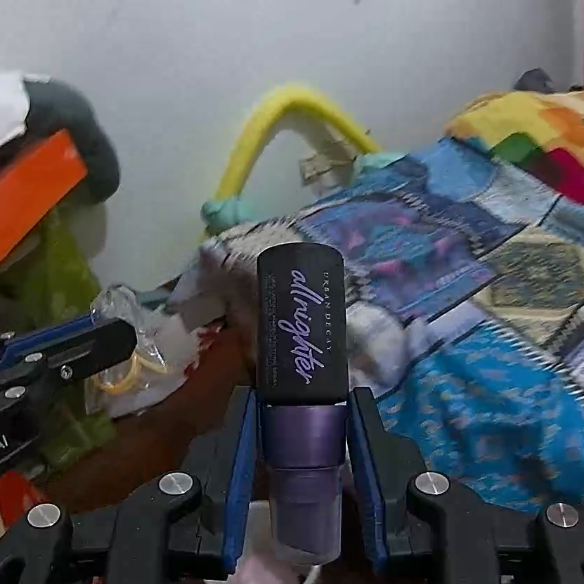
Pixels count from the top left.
Check whether the width of the dark purple spray bottle is under 4 cm. Yes.
What distance separates the dark purple spray bottle from the camera? Somewhere near 11.1 cm.
